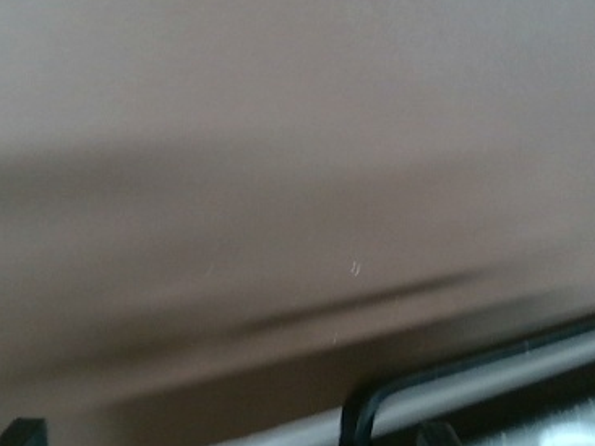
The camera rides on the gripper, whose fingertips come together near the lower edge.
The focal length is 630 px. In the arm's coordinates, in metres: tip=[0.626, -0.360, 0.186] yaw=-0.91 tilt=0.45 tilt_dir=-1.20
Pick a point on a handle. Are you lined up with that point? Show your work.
Handle: at (360, 407)
Where the gripper would land: (101, 247)
Offset right in the image ≈ 0.083 m
Offset up in the image ≈ -0.050 m
Image right, in the arm's axes = (cos(yaw), sin(yaw)) = (cos(-0.91), sin(-0.91)) = (0.614, -0.790)
Image up, in the arm's axes = (-sin(yaw), cos(yaw)) = (0.790, 0.614)
Move = offset right × image right + offset up × image up = 0.083 × (0.614, -0.790) + (-0.050) × (0.790, 0.614) = (0.011, -0.096) m
Goal = tip + move = (0.626, -0.360) + (0.011, -0.096) = (0.637, -0.456) m
Distance to move = √(0.011² + (-0.096)²) = 0.097 m
Lined up (within 0.02 m)? 0.097 ≥ 0.02, so no
